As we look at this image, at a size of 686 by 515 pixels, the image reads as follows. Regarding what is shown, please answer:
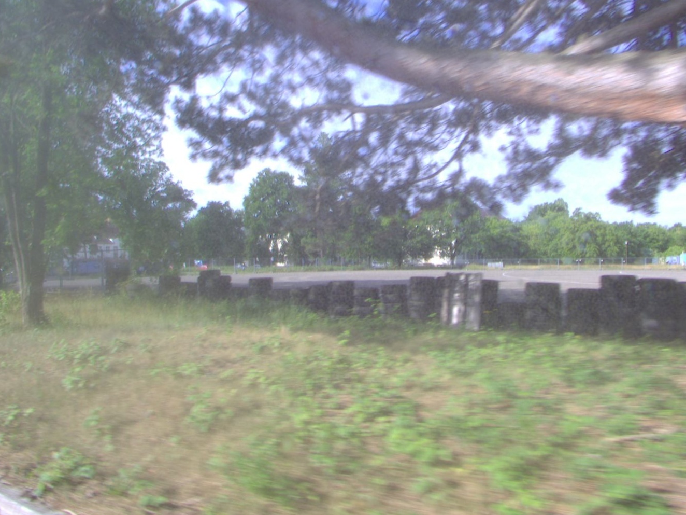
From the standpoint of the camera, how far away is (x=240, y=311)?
11698 millimetres

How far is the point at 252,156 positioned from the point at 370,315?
165 inches

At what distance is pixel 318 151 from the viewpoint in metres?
10.2

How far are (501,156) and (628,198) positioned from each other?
2603 mm

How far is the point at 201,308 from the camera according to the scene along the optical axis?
40.7 feet

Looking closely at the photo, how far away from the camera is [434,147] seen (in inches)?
402

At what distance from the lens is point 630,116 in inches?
170

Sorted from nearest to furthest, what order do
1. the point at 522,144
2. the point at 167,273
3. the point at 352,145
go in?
the point at 352,145 → the point at 522,144 → the point at 167,273

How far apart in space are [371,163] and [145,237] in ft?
24.1

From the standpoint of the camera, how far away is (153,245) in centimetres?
1452

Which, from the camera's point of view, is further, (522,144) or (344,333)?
(522,144)

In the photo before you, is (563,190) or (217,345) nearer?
(217,345)

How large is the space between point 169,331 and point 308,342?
10.3ft

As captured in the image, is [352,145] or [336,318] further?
[336,318]

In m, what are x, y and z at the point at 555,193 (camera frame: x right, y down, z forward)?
(4.01, -1.15, 9.41)

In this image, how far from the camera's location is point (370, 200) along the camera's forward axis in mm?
9221

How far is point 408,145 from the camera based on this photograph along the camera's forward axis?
901cm

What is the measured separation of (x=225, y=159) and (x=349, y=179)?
101 inches

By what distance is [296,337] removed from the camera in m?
7.79

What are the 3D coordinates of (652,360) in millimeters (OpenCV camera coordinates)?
(3872, 1238, 6211)

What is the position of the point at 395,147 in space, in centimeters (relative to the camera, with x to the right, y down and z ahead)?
(94, -188, 902)

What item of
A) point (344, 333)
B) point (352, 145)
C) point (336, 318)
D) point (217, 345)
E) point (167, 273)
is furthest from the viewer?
point (167, 273)

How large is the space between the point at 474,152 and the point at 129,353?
751 centimetres
